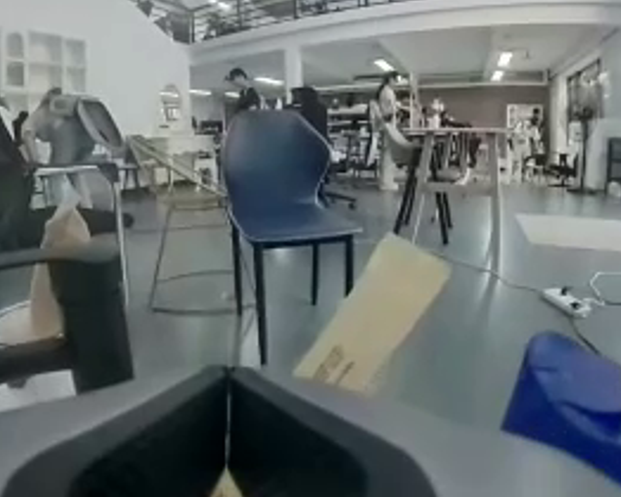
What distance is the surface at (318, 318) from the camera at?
Close to 147.1 cm.
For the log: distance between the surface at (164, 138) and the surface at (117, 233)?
They're about 357.3 cm apart.
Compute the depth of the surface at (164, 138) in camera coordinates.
421.1 cm from the camera.
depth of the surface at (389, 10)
Roughly 472.0 cm from the viewpoint.
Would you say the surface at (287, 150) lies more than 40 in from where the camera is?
yes
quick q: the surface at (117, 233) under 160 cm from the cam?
yes
